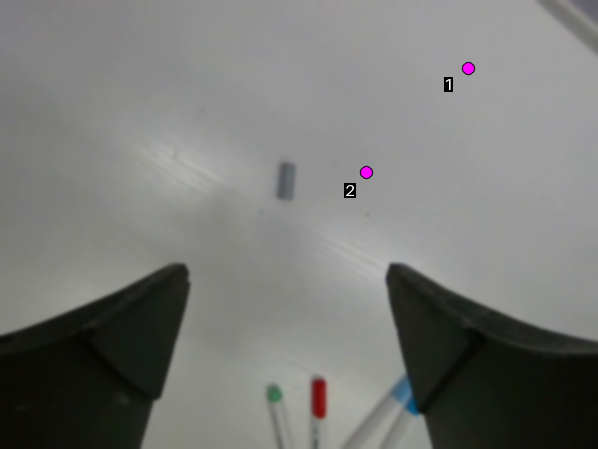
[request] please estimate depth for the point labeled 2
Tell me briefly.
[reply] Seen from the camera, the point labeled 2 lies at a depth of 12.8 in.
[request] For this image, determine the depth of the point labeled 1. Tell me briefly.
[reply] The point labeled 1 is at a depth of 13.5 in.
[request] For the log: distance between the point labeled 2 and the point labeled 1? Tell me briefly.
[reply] From the point labeled 2 to the point labeled 1 it is 5.6 in.
